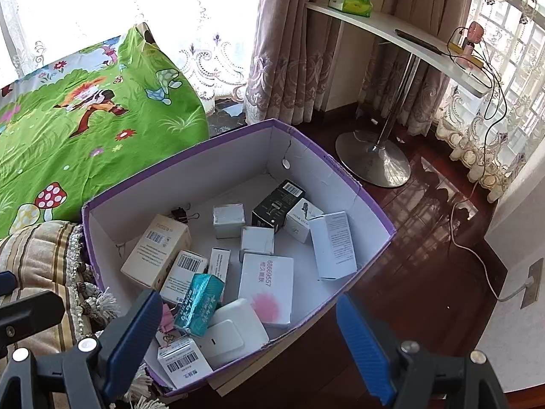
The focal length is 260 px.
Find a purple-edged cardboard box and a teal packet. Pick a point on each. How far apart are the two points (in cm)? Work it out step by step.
Purple-edged cardboard box: pixel (237, 165), depth ≈ 40.5 cm
Teal packet: pixel (202, 298), depth ≈ 27.4 cm
Gap in the image plane ≈ 17.3 cm
Depth gap = 40.5 - 27.4 = 13.1 cm
Total distance = sqrt(gap in the image plane^2 + depth gap^2) = sqrt(17.3^2 + 13.1^2) = 21.7 cm
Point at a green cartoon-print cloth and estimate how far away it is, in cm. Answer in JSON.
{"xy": [110, 110], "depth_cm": 40.6}
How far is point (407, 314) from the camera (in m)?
0.79
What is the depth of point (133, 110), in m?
0.40
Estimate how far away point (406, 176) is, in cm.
116.9
